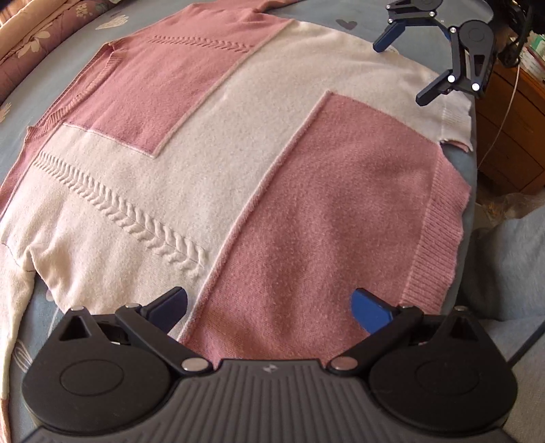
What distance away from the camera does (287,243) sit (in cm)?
16.4

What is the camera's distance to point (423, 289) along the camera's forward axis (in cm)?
15.3

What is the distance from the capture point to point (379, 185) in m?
0.18

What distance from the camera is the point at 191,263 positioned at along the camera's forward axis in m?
0.16

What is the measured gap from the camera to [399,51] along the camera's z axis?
26.6 centimetres

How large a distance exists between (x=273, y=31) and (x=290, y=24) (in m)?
0.03

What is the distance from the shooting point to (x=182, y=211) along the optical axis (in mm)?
175

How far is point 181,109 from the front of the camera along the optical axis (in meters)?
0.21

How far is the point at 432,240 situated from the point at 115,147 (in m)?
0.29

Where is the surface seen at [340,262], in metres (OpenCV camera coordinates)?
(0.046, 0.021, 0.159)

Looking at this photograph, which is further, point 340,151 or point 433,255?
point 340,151

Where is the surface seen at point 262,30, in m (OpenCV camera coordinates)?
(-0.010, -0.271, 0.266)

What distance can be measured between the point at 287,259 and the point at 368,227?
0.06m

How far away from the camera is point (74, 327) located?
0.07 m

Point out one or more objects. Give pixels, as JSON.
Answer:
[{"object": "cream sleeve", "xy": [13, 306]}, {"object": "floral quilt", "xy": [27, 44]}]

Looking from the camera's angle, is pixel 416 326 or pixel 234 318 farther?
pixel 234 318

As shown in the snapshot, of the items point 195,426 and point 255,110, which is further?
point 255,110

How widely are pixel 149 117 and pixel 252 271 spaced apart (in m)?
0.18
